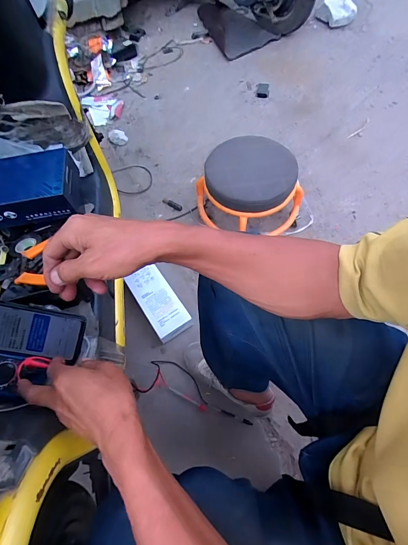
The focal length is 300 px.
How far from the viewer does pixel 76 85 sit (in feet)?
4.220

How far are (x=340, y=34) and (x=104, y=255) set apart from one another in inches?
71.83

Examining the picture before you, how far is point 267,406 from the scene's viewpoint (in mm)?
710

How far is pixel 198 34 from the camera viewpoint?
143.9cm

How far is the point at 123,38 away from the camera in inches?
54.67

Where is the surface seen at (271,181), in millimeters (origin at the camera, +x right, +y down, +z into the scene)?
(182, -248, 825)

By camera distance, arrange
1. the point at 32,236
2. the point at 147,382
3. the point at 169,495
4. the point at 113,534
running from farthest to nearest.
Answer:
1. the point at 147,382
2. the point at 32,236
3. the point at 113,534
4. the point at 169,495

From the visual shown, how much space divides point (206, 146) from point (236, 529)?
1.152 meters

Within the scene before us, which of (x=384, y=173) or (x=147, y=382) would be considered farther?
(x=384, y=173)

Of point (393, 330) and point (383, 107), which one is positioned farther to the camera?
point (383, 107)

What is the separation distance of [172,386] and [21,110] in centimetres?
70.8

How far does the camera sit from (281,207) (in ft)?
2.846

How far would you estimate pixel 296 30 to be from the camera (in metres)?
1.464

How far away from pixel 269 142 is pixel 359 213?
0.422m

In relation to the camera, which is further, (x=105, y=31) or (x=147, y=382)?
(x=105, y=31)

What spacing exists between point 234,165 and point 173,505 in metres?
0.795

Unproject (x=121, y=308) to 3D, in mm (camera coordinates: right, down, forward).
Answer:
(-173, 75, 634)

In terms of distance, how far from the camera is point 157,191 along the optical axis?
43.21 inches

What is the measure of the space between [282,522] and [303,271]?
0.334 m

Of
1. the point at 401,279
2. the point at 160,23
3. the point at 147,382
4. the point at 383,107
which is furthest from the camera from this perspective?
the point at 160,23

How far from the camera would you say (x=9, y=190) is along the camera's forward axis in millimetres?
490

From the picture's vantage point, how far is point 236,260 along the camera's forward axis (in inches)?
13.45

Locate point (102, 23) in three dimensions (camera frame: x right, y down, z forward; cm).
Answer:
(-44.5, -109.3, 130.4)
